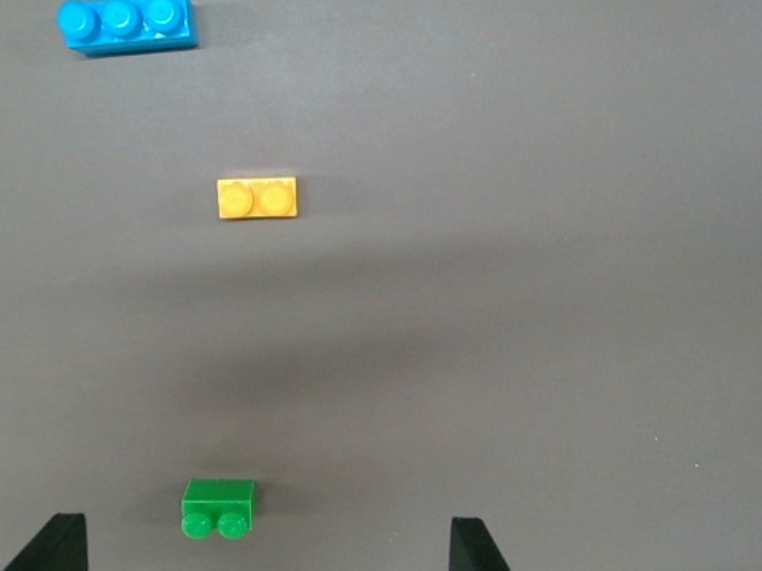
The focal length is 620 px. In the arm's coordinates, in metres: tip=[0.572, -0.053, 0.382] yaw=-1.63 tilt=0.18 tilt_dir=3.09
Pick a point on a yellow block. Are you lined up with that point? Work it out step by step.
Yellow block: pixel (250, 196)
Where the gripper would land: (297, 253)
Error right in the picture: about -0.035 m
Error up in the picture: about 0.054 m
Picture right, in the arm's axes = (cos(yaw), sin(yaw)) = (cos(-1.63), sin(-1.63)) = (-0.059, -0.998)
Picture up, in the arm's axes = (-sin(yaw), cos(yaw)) = (0.998, -0.059)
Move = error right * picture right + error up * picture up = -0.035 * (-0.059, -0.998) + 0.054 * (0.998, -0.059) = (0.056, 0.032) m
Target = tip + move = (0.572, -0.053) + (0.056, 0.032) = (0.628, -0.021) m
Length of the move = sqrt(0.056^2 + 0.032^2) = 0.064 m
Lined up (within 0.02 m)? 0.064 >= 0.02, so no
